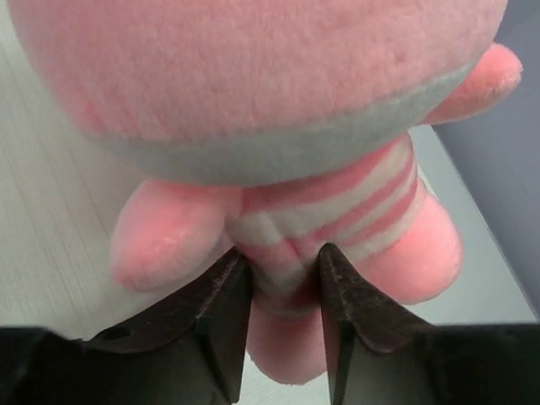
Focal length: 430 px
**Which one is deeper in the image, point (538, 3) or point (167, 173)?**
Point (538, 3).

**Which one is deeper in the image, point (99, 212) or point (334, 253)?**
Point (99, 212).

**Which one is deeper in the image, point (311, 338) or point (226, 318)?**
Point (311, 338).

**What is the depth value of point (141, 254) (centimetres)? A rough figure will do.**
11 cm.

